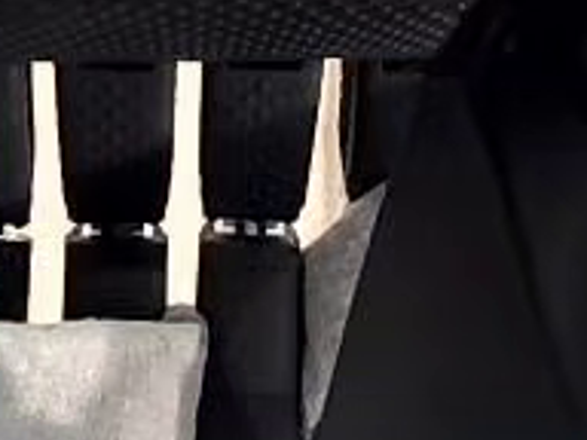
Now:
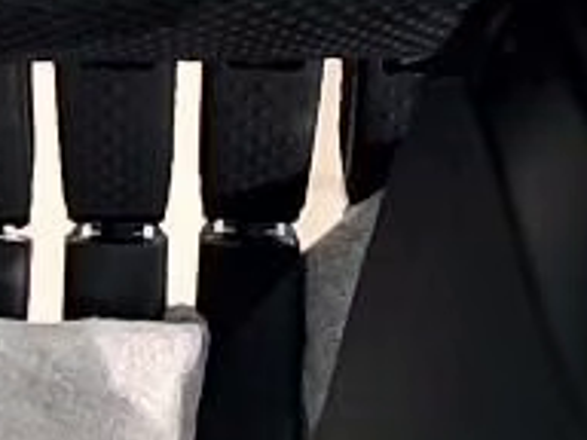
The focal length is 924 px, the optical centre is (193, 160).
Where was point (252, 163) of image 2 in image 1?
moved
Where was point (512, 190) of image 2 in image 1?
on the gripper
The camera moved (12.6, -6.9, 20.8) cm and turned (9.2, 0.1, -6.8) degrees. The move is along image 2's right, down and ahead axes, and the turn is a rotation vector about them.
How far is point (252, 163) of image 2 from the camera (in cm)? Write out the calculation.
In image 1: it moved, so can't triangulate
Estimated depth ≈ 12.8 cm
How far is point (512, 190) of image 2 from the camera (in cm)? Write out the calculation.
In image 1: it moves with the camera, so can't triangulate
Estimated depth ≈ 7.0 cm
